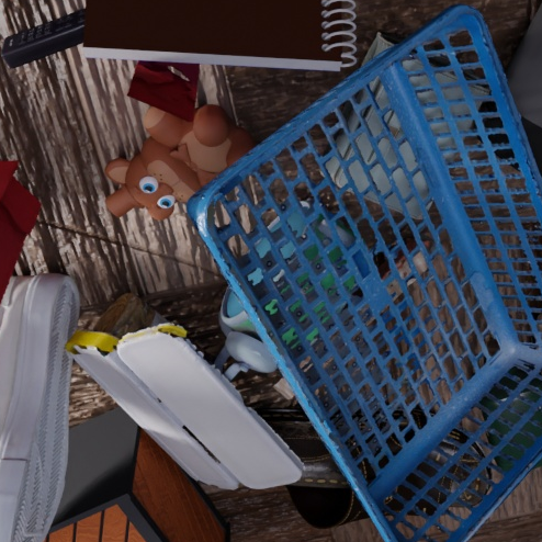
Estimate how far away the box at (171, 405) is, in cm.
84.3
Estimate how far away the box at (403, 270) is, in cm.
87.5
